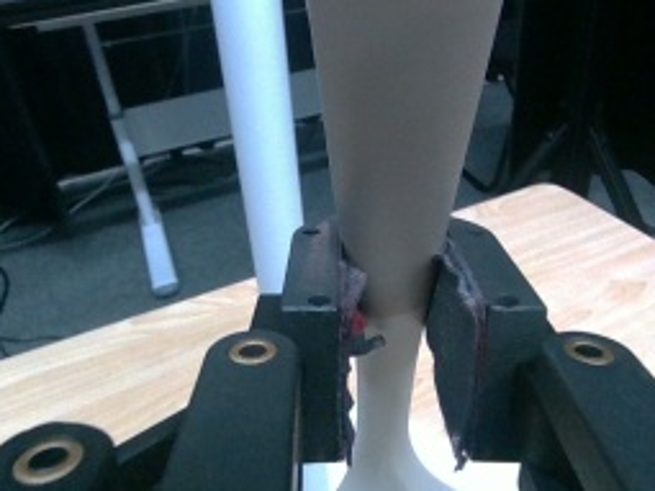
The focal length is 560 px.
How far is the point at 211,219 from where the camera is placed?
1.727m

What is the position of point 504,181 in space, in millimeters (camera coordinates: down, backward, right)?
(-190, -1645, 526)

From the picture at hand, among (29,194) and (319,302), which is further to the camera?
(29,194)

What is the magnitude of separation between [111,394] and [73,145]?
64.76 inches

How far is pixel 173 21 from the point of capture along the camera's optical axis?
1.556 m

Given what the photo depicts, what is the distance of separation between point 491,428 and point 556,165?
161.7 centimetres

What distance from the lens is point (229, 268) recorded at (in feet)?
4.974

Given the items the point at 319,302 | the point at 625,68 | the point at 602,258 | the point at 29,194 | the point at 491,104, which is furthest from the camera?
the point at 491,104

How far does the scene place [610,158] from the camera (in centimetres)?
143.5

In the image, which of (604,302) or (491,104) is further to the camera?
(491,104)

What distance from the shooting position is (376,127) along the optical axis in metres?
0.071

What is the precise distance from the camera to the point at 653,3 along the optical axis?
129.3 centimetres

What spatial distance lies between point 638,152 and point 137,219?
1473 millimetres

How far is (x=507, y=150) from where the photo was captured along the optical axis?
5.244 feet

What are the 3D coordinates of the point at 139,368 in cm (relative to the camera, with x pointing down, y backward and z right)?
(10.1, -45.6, -15.3)

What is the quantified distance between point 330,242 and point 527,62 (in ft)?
4.912

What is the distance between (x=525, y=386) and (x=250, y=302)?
448mm

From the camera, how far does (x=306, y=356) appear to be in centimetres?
7.8

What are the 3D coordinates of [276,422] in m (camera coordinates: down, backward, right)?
(0.019, -0.060, -0.006)

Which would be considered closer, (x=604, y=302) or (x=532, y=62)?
(x=604, y=302)

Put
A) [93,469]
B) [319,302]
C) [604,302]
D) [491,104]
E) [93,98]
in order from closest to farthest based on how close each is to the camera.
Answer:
[93,469] < [319,302] < [604,302] < [93,98] < [491,104]

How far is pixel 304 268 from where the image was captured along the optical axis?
0.288 feet

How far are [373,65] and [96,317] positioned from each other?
58.20 inches
